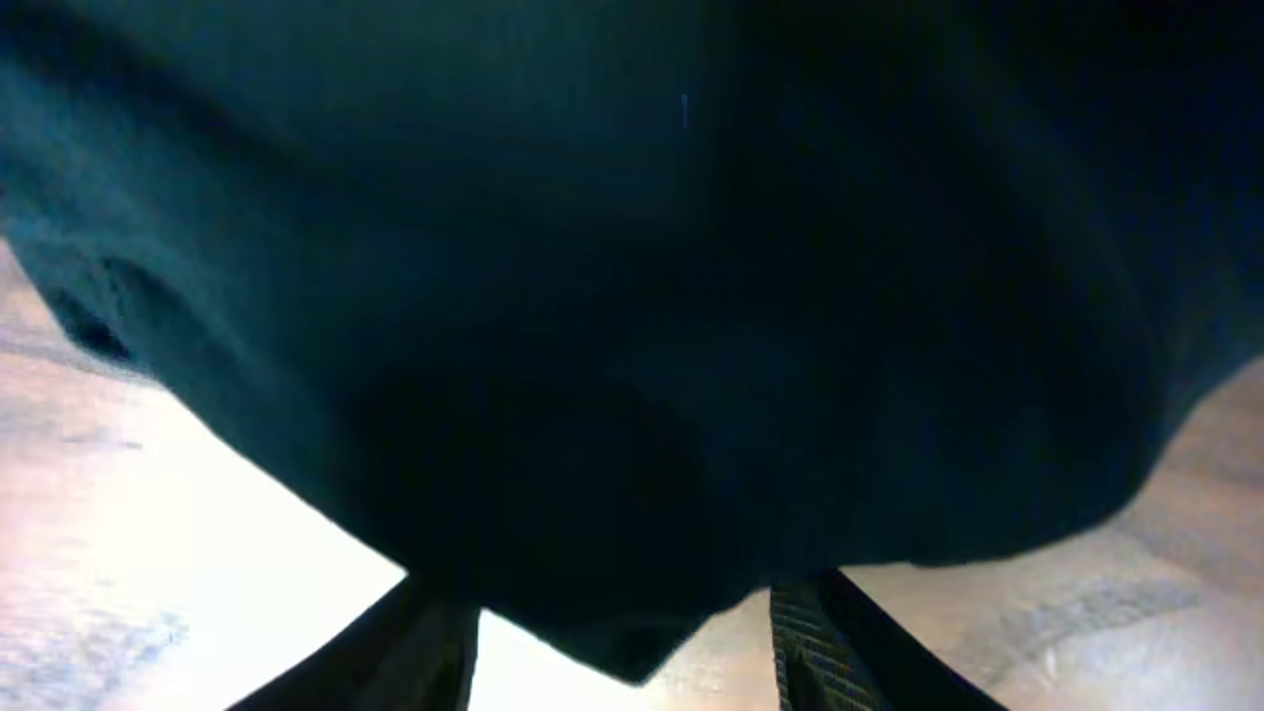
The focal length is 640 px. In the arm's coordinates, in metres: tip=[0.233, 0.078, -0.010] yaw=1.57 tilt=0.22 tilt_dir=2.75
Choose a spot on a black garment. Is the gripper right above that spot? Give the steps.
Black garment: at (700, 299)
Going straight down, the gripper lands at: (622, 570)
Gap right in the picture ~ 0.011 m
Gap up in the picture ~ 0.042 m
Picture right, in the arm's axes = (cos(yaw), sin(yaw)) = (cos(1.57), sin(1.57)) = (0.001, 1.000)
Picture up, in the arm's axes = (-sin(yaw), cos(yaw)) = (-1.000, 0.001)
Move = gap right * picture right + gap up * picture up = 0.011 * (0.001, 1.000) + 0.042 * (-1.000, 0.001) = (-0.042, 0.011) m
Goal = tip + move = (0.233, 0.078) + (-0.042, 0.011) = (0.191, 0.089) m
Length of the move = sqrt((-0.042)**2 + 0.011**2) = 0.043 m
Lined up (within 0.02 m)? 0.043 >= 0.02, so no
